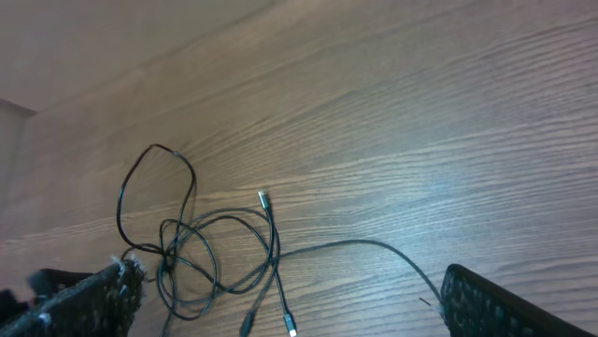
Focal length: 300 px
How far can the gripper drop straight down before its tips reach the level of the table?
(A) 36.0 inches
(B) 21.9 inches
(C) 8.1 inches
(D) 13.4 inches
(D) 13.4 inches
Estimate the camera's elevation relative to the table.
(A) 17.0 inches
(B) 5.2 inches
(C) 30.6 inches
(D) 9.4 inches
(A) 17.0 inches
